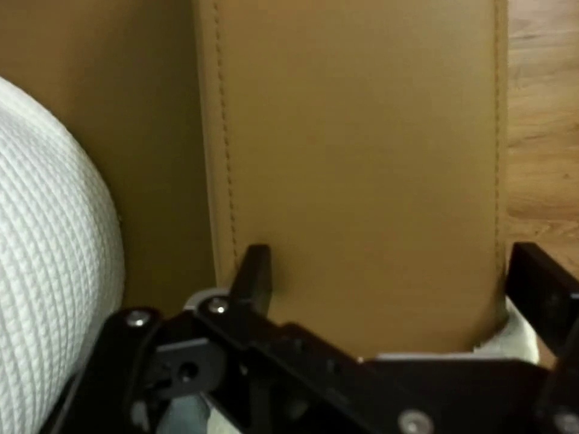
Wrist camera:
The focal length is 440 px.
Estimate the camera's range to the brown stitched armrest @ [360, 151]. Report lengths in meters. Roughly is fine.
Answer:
0.15 meters
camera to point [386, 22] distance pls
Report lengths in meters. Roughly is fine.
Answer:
0.14 meters
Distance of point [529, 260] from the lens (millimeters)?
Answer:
143 millimeters
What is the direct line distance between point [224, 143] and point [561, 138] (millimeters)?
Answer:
819 millimeters
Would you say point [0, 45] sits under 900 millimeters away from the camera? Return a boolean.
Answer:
true
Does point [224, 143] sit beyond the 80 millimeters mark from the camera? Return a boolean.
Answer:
true
